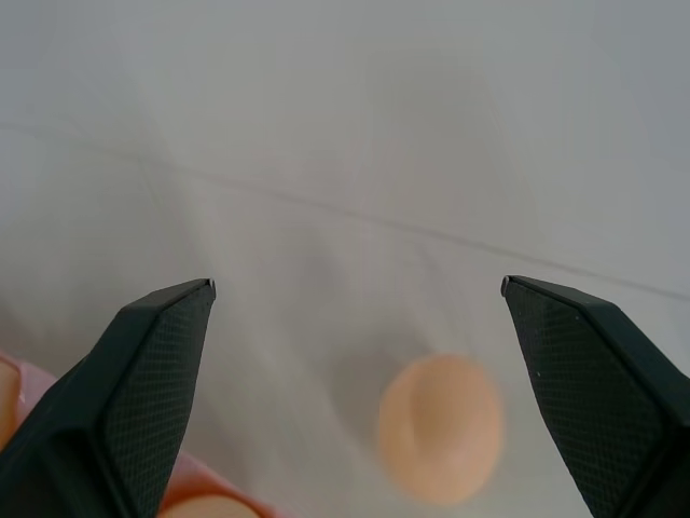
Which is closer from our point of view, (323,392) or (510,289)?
(510,289)

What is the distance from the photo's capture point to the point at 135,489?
6.2cm

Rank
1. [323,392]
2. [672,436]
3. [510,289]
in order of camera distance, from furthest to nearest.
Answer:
[323,392], [510,289], [672,436]

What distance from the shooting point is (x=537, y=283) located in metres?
0.092

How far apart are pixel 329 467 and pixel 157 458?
9.8 centimetres

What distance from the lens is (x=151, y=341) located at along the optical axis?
6.8 cm

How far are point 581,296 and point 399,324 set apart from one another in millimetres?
112

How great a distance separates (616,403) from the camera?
0.206ft

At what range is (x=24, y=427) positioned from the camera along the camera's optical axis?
0.055m

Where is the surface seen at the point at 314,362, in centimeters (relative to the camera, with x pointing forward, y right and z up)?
(17.9, -1.0, -4.3)

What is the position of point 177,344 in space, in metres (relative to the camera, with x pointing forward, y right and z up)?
(0.078, -0.030, -0.016)

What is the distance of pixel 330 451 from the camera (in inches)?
6.20

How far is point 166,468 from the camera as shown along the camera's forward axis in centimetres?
7.4

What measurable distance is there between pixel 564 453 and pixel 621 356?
0.025 m

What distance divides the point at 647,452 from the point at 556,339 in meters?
0.024

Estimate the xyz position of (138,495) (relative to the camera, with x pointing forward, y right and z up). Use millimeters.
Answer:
(63, -30, -36)

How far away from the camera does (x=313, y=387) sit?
17.3 centimetres

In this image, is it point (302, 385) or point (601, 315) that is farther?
point (302, 385)

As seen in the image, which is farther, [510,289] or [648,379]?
[510,289]

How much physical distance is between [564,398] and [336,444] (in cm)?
10.3

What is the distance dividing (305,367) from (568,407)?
0.118 metres

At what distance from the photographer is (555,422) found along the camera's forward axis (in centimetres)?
7.9

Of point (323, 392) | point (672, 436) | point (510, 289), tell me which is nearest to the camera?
point (672, 436)
